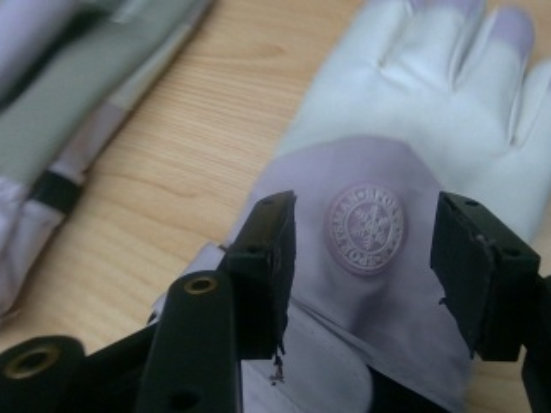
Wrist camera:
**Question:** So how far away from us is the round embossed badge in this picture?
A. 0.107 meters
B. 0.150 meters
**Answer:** B. 0.150 meters

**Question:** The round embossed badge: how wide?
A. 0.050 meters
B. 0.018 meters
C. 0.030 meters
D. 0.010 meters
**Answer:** C. 0.030 meters

